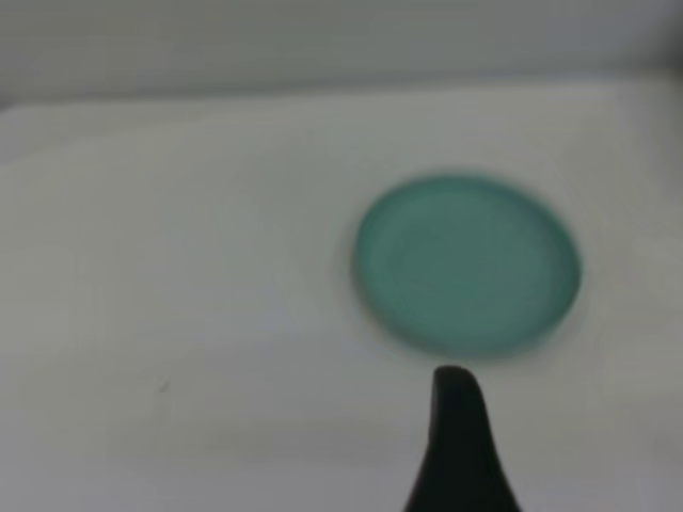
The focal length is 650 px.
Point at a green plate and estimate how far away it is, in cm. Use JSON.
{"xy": [467, 265], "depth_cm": 58.8}
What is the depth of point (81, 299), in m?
0.548
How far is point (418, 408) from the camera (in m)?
0.502
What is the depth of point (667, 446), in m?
0.495
